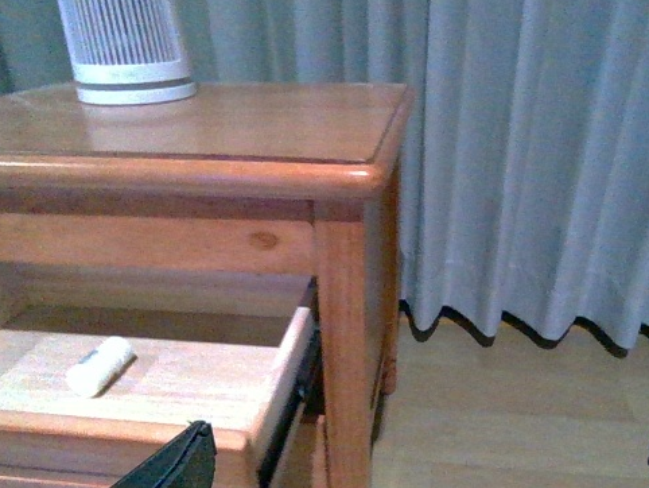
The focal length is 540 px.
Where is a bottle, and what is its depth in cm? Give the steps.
Pixel: (98, 364)
Edge pixels: (73, 391), (129, 343)
Apparent size = √((129 − 73)² + (391 − 343)²) = 74 px
True size ≈ 5.8 cm
Distance from the camera = focal length × true size / apparent size = 540 × 5.8 / 74 = 42.3 cm
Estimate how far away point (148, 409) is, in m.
0.425
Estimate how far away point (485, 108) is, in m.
0.890
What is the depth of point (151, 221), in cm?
40.3
